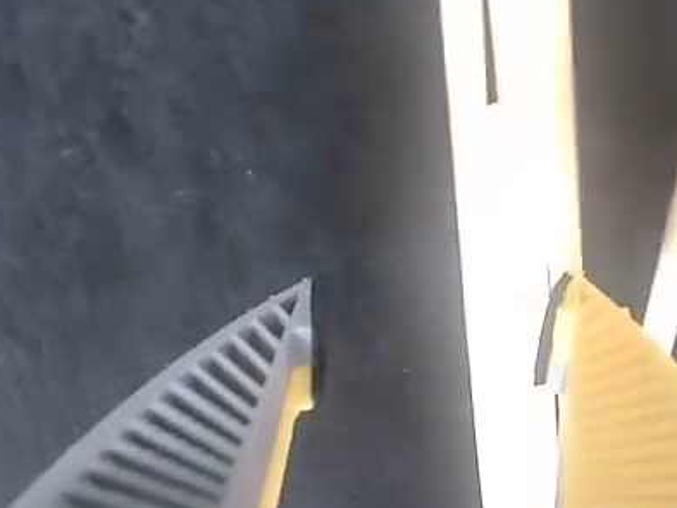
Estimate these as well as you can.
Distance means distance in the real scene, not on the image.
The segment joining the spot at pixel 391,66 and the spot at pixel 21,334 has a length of 0.081 metres.
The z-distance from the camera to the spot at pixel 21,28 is 0.112 metres.
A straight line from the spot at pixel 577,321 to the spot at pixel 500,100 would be 0.035 metres long.
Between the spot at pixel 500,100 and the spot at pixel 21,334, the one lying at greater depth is the spot at pixel 21,334.
